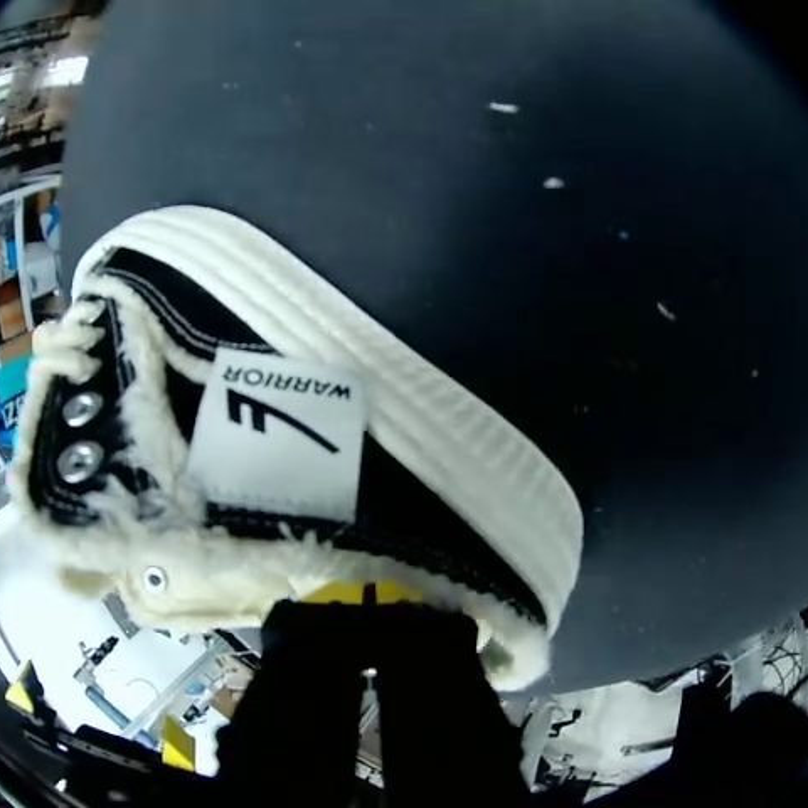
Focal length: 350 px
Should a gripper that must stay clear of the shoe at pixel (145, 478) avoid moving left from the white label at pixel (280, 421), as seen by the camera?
yes
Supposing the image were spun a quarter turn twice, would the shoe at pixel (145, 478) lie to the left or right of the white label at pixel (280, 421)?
right
